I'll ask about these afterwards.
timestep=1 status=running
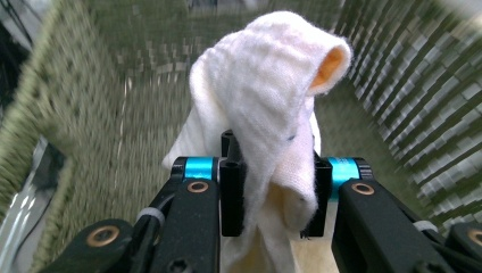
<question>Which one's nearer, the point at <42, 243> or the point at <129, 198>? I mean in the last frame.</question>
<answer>point at <42, 243></answer>
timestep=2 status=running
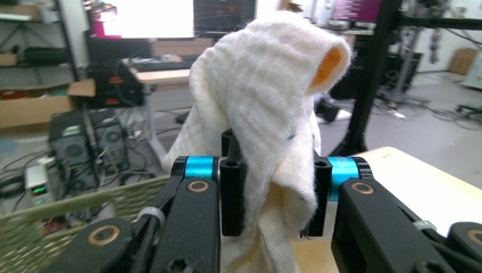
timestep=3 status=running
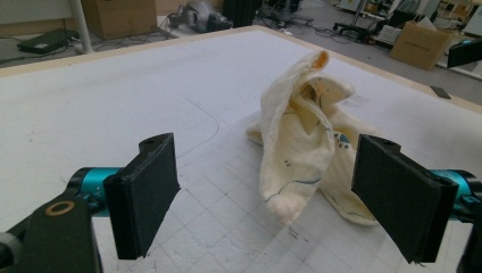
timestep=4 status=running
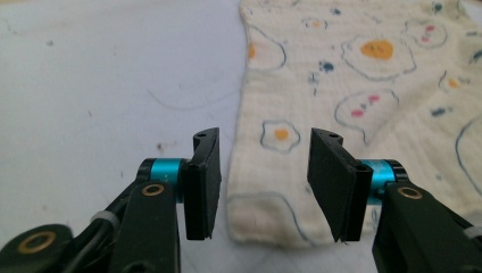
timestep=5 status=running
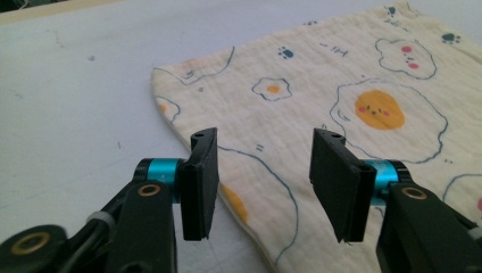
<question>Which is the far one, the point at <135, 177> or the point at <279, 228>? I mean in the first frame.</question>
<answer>point at <135, 177></answer>
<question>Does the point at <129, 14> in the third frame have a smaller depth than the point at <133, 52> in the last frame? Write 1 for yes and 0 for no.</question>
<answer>0</answer>
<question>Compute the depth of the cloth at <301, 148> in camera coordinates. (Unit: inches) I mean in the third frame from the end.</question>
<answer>7.2</answer>
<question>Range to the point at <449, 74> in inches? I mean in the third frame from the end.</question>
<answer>103.5</answer>
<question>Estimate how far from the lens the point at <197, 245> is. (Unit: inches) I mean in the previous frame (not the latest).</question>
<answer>4.8</answer>
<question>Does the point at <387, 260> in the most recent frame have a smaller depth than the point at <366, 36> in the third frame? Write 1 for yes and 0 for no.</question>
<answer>1</answer>
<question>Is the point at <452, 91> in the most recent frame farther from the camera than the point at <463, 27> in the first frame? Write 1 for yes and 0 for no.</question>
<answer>1</answer>
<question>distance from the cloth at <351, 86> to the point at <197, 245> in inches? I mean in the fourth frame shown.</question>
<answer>7.1</answer>
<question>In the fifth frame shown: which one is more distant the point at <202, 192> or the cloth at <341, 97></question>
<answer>cloth at <341, 97></answer>
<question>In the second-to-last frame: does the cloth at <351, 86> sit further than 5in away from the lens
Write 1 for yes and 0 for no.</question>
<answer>1</answer>
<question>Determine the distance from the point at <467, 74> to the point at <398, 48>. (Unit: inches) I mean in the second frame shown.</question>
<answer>79.5</answer>
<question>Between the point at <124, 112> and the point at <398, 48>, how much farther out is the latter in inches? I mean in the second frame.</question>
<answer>38.6</answer>
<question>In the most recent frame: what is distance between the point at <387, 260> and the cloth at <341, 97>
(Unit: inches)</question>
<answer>5.8</answer>
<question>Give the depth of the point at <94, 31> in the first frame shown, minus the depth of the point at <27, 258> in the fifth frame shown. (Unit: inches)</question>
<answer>6.5</answer>
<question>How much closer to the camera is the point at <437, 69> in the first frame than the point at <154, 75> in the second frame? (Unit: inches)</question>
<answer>47.9</answer>
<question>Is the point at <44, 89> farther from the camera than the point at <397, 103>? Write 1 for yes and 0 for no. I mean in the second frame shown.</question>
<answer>0</answer>
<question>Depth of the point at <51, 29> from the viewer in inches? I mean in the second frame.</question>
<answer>93.1</answer>
